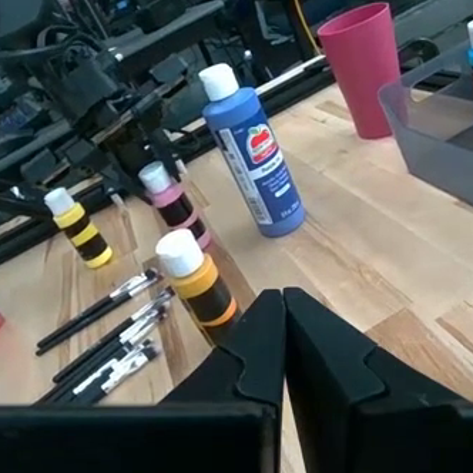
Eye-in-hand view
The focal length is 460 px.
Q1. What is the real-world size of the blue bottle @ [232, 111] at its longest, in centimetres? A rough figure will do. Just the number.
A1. 17

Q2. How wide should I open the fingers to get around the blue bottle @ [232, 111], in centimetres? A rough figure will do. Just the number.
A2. 5

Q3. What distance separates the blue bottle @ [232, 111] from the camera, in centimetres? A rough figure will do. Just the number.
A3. 38

